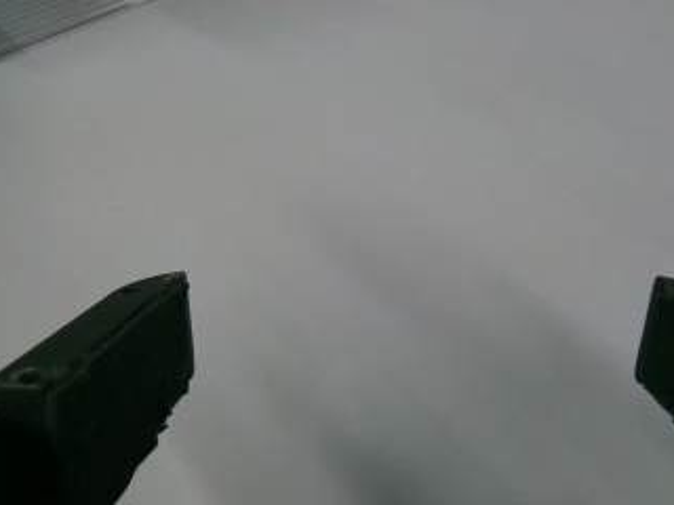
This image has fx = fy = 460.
What distance is the surface at <333, 451> from the camera at? Answer: ~13.8 centimeters.
What distance is the surface at <550, 257> from the camera at? Answer: ~17.2 centimeters.
What distance is the surface at <350, 413> from the camera at? Answer: ~14.4 centimeters.
What distance is the surface at <41, 76> from the camera at? Answer: ~27.5 centimeters.
What distance is the surface at <418, 51> from the camera at? Answer: ~26.5 centimeters.
